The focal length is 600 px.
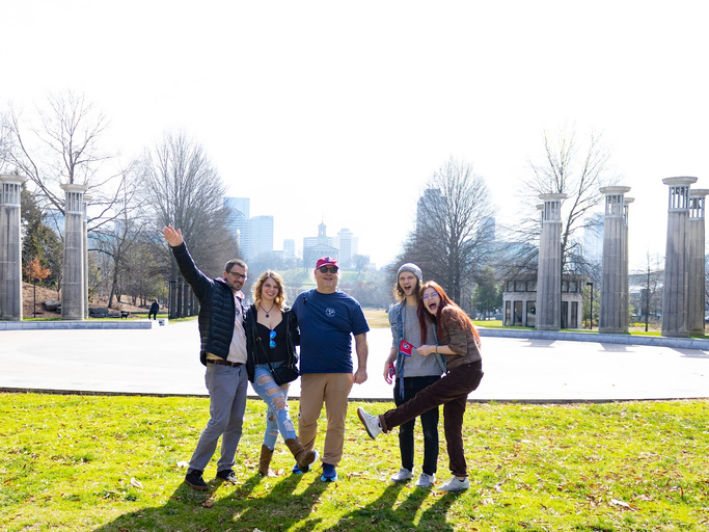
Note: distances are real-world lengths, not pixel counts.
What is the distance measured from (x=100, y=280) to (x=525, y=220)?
127ft

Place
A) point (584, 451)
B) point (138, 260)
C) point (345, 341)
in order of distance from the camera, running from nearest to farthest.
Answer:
point (345, 341) < point (584, 451) < point (138, 260)

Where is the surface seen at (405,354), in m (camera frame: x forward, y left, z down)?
(5.29, -0.45, 0.78)

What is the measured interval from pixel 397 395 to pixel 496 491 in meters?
1.17

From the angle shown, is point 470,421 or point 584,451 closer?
point 584,451

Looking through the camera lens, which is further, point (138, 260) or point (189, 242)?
point (138, 260)

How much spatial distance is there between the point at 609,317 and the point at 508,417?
21.8m

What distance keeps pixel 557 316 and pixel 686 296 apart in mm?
5568

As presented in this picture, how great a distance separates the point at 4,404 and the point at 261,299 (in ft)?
17.6

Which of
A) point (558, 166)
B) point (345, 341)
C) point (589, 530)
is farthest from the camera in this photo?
point (558, 166)

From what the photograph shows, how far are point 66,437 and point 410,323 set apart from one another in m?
4.12

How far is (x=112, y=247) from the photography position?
45854 mm

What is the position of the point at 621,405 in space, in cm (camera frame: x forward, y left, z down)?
(906, -398, 208)

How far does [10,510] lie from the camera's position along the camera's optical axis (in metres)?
4.46

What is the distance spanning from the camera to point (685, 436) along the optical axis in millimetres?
7265

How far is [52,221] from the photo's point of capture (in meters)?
51.6

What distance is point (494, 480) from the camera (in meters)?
5.48

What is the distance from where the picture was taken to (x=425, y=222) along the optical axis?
44889 millimetres

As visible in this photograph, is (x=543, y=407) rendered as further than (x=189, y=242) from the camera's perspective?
No

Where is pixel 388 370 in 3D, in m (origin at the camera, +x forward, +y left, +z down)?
(5.43, -0.31, 0.94)

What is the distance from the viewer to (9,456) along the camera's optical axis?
19.0 ft

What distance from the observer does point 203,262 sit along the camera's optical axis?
141 ft

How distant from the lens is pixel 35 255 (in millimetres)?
42020
